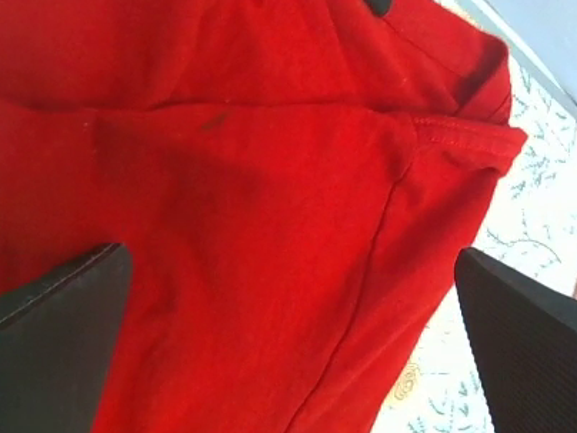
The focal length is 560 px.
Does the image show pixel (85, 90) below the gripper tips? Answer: no
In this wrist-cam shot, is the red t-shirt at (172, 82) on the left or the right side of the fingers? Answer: left
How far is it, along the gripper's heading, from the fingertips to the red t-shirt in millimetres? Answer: 48
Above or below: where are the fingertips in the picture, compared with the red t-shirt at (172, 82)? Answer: below
